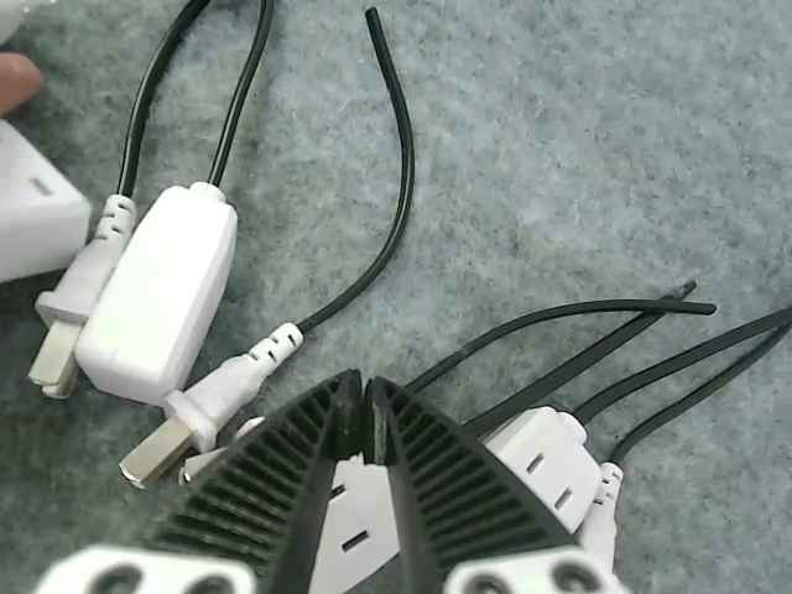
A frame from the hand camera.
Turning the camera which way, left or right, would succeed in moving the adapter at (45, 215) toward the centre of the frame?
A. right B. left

B.

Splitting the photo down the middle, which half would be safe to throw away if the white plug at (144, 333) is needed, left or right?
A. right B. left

A.

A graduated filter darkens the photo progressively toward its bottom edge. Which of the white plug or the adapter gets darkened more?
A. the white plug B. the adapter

A.

